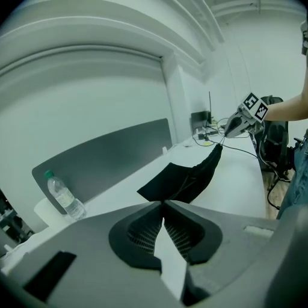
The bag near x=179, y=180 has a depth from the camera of 14.4 in.
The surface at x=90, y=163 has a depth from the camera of 14.2 in.
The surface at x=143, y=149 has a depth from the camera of 21.4 in.
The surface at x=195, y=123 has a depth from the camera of 39.4 in.
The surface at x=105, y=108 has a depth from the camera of 23.3 in.
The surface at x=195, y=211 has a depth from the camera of 2.8 in.
